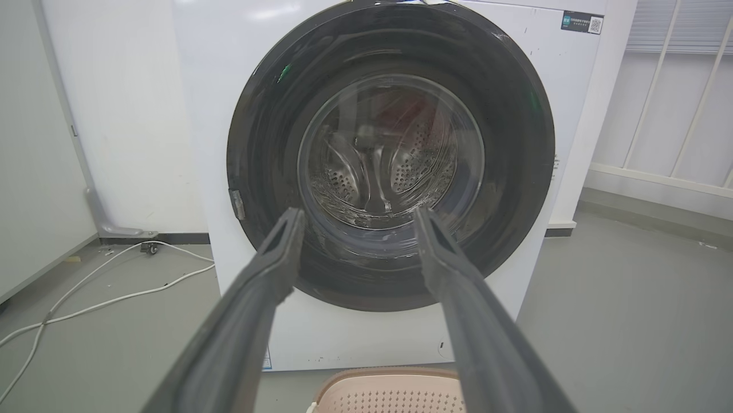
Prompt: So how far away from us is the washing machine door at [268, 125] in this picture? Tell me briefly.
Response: That's 391 mm.

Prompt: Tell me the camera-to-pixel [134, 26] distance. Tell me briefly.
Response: 813 mm or so.

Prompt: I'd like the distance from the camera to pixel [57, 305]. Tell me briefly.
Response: It's roughly 787 mm from the lens.

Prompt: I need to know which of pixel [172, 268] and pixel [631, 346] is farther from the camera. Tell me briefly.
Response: That's pixel [172, 268].

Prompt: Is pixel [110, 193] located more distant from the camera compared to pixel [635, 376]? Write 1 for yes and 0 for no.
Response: 1

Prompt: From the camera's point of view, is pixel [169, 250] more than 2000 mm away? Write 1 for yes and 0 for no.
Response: 0

